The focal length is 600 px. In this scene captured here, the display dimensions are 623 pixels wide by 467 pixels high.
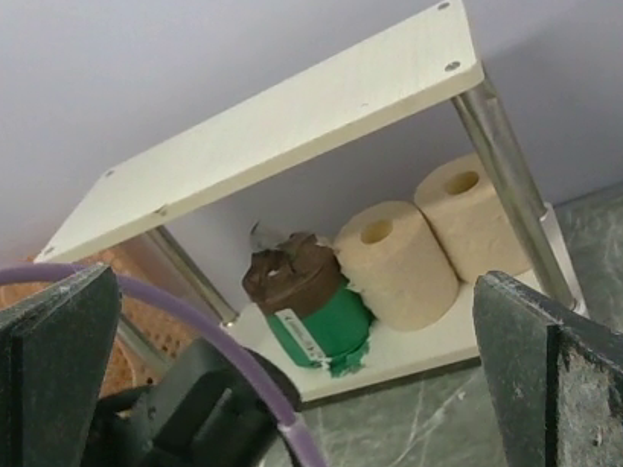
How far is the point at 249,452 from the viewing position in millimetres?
318

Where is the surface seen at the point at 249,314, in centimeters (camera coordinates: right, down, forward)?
(-9.2, 11.8, 89.0)

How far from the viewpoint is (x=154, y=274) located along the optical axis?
3.165ft

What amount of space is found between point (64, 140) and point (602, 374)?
0.886m

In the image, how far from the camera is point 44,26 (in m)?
0.770

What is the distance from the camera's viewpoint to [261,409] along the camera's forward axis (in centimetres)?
31.2

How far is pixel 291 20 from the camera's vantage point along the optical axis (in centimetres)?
72.3

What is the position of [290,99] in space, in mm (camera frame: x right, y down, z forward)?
(-22, -139, 614)

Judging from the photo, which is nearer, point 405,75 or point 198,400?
point 198,400

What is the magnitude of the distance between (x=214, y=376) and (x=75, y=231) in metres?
0.412

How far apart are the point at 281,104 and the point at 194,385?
380 millimetres

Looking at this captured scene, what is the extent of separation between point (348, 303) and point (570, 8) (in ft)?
1.393

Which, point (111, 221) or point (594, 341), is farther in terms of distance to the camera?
point (111, 221)

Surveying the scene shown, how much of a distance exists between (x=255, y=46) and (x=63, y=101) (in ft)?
0.951

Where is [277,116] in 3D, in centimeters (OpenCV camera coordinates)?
(-3.3, -11.7, 59.3)

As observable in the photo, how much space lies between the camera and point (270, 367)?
1.136 ft

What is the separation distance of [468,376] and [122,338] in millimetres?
400

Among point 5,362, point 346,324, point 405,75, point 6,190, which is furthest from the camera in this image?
point 6,190

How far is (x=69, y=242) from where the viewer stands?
2.097 feet

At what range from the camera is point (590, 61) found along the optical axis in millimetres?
703

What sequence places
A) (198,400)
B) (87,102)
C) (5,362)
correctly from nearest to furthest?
1. (5,362)
2. (198,400)
3. (87,102)

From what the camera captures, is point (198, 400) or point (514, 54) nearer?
point (198, 400)

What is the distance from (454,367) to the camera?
69.8 cm
